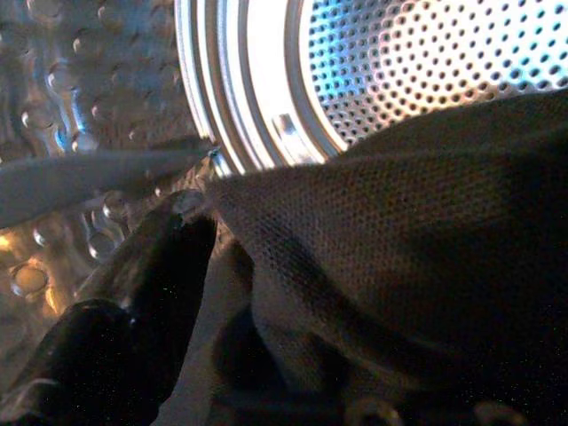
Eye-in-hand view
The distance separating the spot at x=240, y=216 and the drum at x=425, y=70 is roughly 401 millimetres.
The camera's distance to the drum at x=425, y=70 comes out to 398 millimetres.
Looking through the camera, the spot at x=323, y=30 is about 430 millimetres away.
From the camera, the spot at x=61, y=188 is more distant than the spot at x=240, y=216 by 195 millimetres.
